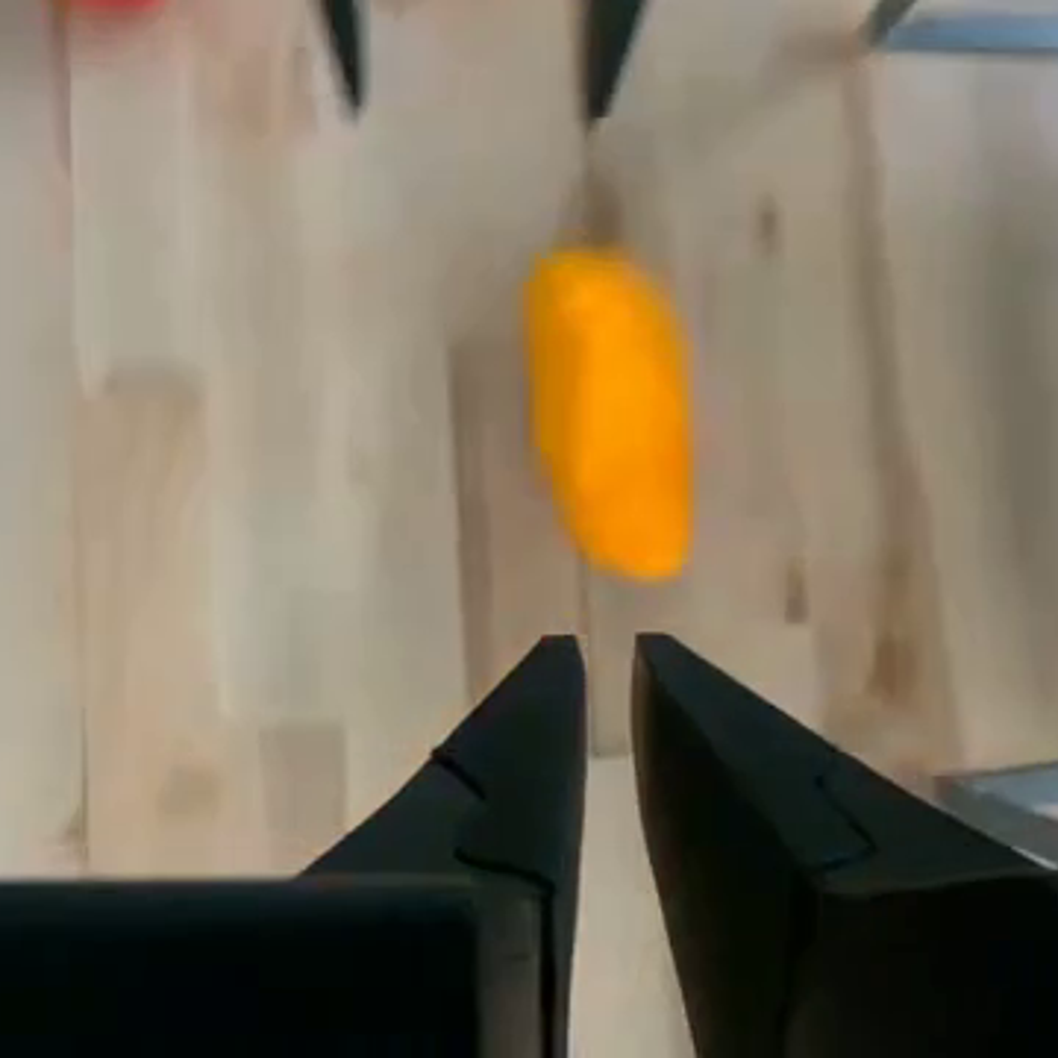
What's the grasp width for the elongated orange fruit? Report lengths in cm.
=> 5.2 cm
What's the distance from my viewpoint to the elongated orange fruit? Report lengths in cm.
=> 31.1 cm
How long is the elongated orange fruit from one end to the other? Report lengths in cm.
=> 10.9 cm
